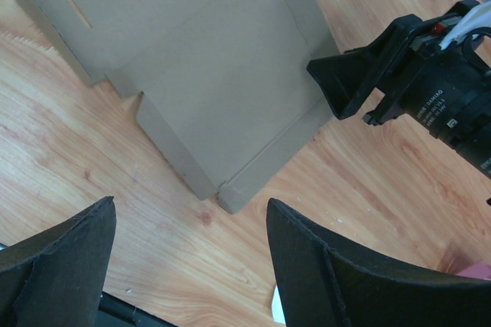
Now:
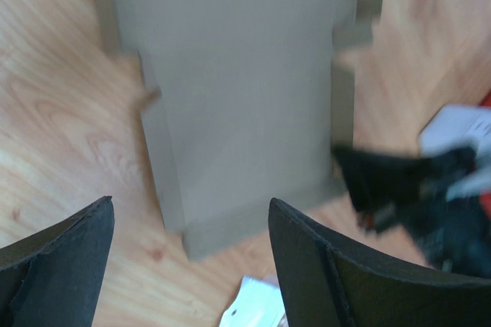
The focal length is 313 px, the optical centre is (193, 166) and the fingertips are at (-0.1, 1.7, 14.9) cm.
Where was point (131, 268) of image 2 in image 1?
[184, 230]
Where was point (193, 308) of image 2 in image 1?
[246, 277]
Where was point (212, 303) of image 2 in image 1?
[263, 273]
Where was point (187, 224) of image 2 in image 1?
[217, 187]
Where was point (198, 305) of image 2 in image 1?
[250, 274]
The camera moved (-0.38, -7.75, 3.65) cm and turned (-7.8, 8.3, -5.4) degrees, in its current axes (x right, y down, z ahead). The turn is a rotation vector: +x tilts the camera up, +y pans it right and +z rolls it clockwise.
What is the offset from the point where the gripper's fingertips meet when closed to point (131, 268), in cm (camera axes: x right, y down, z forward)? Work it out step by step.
Match in image 1: (184, 230)
Lens distortion: small
With the camera's turn undone = (184, 230) rotated by (7.8, -8.3, 5.4) degrees = (135, 184)
Disparity in y = 184 - 268 = -84 px
Pixels from centre = 184 - 166 = 18 px
Depth = (focal length * move down - pixels from centre * move ahead) / disparity = (313 * (-7.75) - 18 * 3.65) / (-84) = (-2425.75 - 65.7) / (-84) = -2491.45 / (-84) = 29.7 cm
Right of the camera = (x - centre x) * depth / focal length = (131 - 193) * 29.7 / 313 = -5.9 cm
Down from the camera = (y - centre y) * depth / focal length = (268 - 166) * 29.7 / 313 = 9.7 cm
Offset = (right, down, depth) - fingertips = (-5.9, 9.7, 29.7) - (-0.1, 1.7, 14.9) = (-5.8, 8.0, 14.8) cm
Between the fingers? no
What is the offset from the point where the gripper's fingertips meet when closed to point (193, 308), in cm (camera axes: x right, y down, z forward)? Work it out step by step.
Match in image 1: (246, 277)
Lens distortion: small
With the camera's turn undone = (246, 277) rotated by (7.8, -8.3, 5.4) degrees = (191, 232)
Disparity in y = 232 - 308 = -76 px
Pixels from centre = 232 - 166 = 66 px
Depth = (focal length * move down - pixels from centre * move ahead) / disparity = (313 * (-7.75) - 66 * 3.65) / (-76) = (-2425.75 - 240.9) / (-76) = -2666.65 / (-76) = 35.1 cm
Right of the camera ≈ 0.0 cm
Down from the camera ≈ 16.1 cm
Offset = (right, down, depth) - fingertips = (0.0, 16.1, 35.1) - (-0.1, 1.7, 14.9) = (0.1, 14.4, 20.2) cm
Between the fingers? no
